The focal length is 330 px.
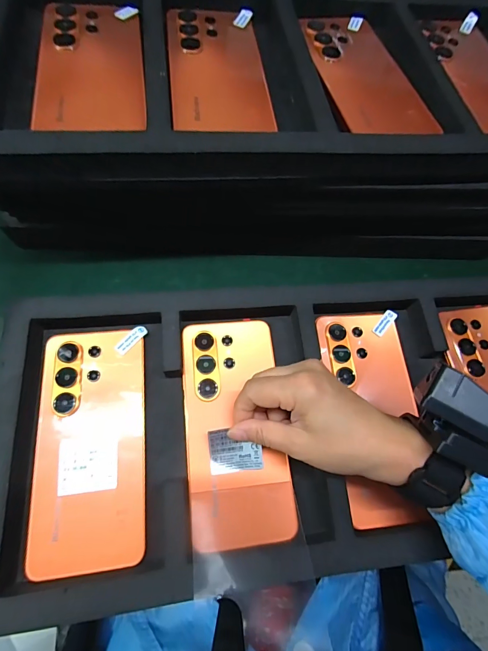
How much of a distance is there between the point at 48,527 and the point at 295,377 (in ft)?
0.649

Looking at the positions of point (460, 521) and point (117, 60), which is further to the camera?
point (117, 60)

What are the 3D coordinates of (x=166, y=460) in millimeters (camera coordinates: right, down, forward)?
(-59, 103, 252)

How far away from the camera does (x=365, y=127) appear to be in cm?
25.8

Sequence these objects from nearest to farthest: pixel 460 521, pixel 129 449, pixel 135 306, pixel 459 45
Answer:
pixel 460 521 < pixel 129 449 < pixel 135 306 < pixel 459 45

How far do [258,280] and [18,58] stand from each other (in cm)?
26.5

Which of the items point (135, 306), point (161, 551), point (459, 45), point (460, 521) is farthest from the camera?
point (459, 45)

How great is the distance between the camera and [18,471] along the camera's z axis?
0.756 feet

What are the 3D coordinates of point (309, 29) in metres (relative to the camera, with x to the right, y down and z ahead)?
(0.059, -0.269, 0.300)

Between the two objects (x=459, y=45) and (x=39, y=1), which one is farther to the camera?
(x=459, y=45)

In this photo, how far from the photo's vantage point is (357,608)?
1.102ft

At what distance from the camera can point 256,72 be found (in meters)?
0.274

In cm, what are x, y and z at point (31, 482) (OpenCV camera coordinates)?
(-15.1, 11.2, 23.4)

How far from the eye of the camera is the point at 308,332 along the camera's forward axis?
0.284m

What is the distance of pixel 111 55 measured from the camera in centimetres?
26.6

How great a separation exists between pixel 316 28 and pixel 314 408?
338 millimetres

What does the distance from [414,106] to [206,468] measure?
1.100ft

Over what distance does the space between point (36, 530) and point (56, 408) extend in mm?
82

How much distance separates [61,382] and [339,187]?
267mm

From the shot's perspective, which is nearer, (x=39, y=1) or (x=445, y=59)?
(x=39, y=1)

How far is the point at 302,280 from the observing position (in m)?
0.339

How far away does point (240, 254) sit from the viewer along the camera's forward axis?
0.334m

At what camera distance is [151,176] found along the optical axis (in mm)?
224
